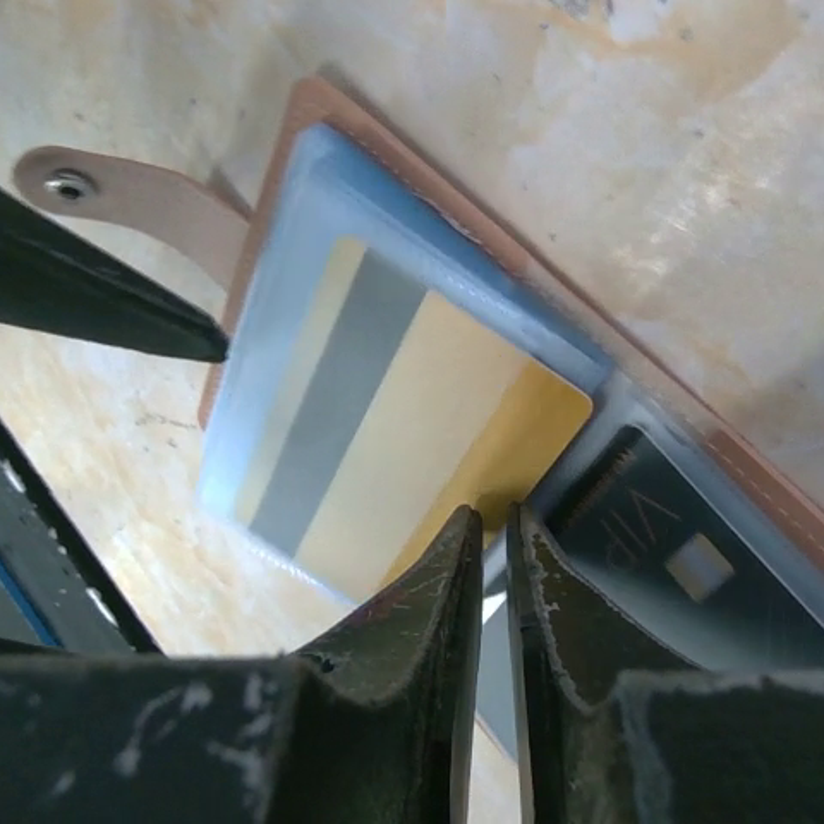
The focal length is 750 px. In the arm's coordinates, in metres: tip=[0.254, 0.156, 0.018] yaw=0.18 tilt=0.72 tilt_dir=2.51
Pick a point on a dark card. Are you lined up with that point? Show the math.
Dark card: pixel (644, 536)
Where the gripper would land, going straight down: (514, 505)
Error right in the picture ≈ 0.031 m
Error up in the picture ≈ 0.005 m, ignoring height (the point only appears below the landing spot because of the viewpoint)
Picture right, in the arm's axes = (cos(yaw), sin(yaw)) = (cos(0.18), sin(0.18)) = (0.984, 0.179)
Picture up, in the arm's axes = (-sin(yaw), cos(yaw)) = (-0.179, 0.984)
Move = error right · picture right + error up · picture up = 0.031 · (0.984, 0.179) + 0.005 · (-0.179, 0.984) = (0.030, 0.010) m
New position = tip + move = (0.254, 0.156) + (0.030, 0.010) = (0.284, 0.166) m
Distance to move = √(0.030² + 0.010²) = 0.032 m
Lined up (within 0.02 m)? 0.032 ≥ 0.02, so no
